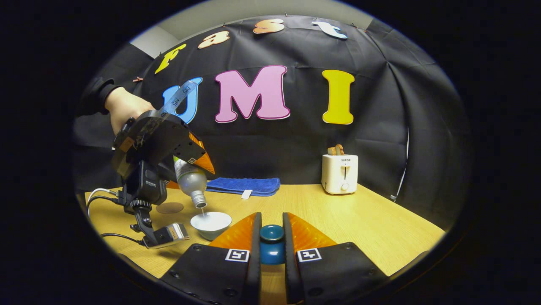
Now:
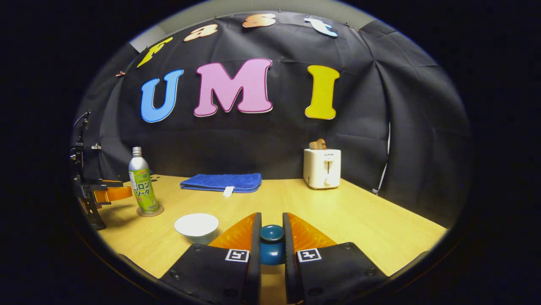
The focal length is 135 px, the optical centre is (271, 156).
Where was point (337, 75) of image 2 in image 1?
[352, 79]
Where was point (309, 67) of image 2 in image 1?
[324, 72]
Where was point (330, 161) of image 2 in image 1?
[347, 166]
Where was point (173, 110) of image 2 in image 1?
[195, 117]
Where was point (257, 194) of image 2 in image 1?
[274, 198]
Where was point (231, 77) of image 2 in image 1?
[249, 84]
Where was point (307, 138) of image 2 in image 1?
[326, 143]
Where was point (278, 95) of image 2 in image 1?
[295, 101]
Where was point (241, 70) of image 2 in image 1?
[258, 77]
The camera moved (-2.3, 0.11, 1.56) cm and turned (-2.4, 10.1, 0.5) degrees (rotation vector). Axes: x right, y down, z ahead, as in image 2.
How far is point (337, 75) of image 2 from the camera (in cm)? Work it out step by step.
Same point in image 1: (352, 79)
Lens distortion: too large to triangulate
Depth by eye ≈ 49.7 cm
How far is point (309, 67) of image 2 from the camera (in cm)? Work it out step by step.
Same point in image 1: (324, 72)
Lens distortion: too large to triangulate
Depth by eye ≈ 49.7 cm
